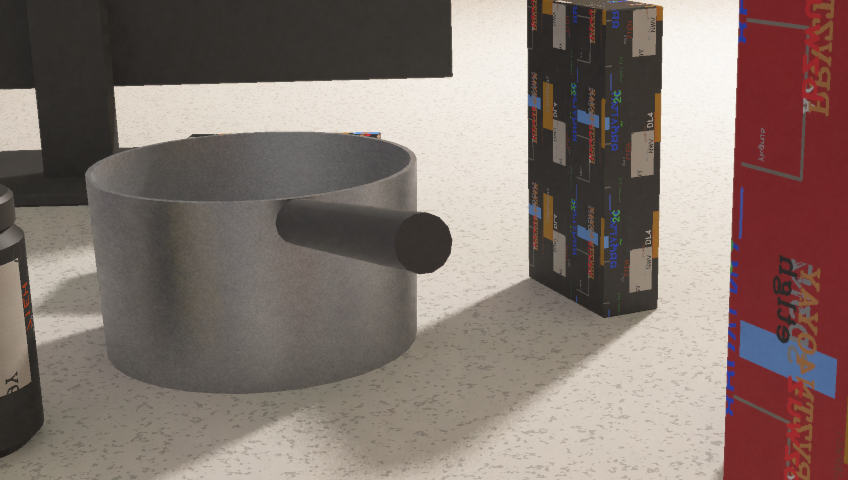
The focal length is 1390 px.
In this image, point column 455, row 85 is behind the pot at pixel column 250, row 263 by roughly 88 cm.
The distance separating the box at pixel column 595, row 151 and the pot at pixel column 250, row 263 is roughly 21 cm.
When point column 672, row 56 and point column 564, row 26 are compared by camera distance, the farther is point column 672, row 56.
Of the box at pixel column 595, row 151 and point column 818, row 57, the shallower in depth is point column 818, row 57.
Point column 223, row 308 is at a depth of 65 cm.
The distance of point column 845, row 406 from point column 761, row 278 is about 4 cm.
The scene depth at point column 845, row 406 is 34 cm.
